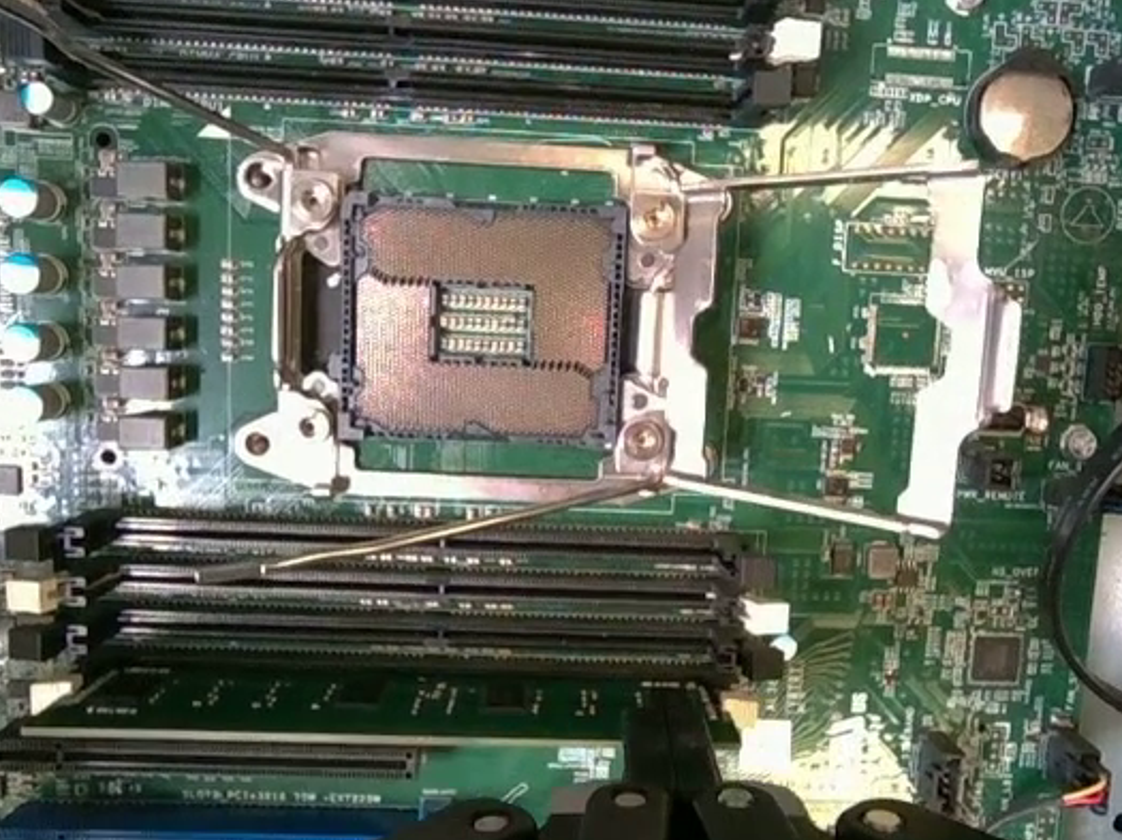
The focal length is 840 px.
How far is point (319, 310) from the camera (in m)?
0.178
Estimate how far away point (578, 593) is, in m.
0.185
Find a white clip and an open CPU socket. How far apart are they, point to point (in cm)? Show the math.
White clip: at (768, 747), depth ≈ 19.6 cm
Open CPU socket: at (481, 325), depth ≈ 18.0 cm
Offset in the image plane ≈ 11.6 cm
Depth offset = 19.6 - 18.0 = 1.6 cm
Distance = sqrt(offset in the image plane^2 + depth offset^2) = sqrt(11.6^2 + 1.6^2) = 11.7 cm
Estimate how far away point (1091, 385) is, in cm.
18.6
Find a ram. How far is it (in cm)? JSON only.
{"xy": [347, 695], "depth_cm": 17.3}
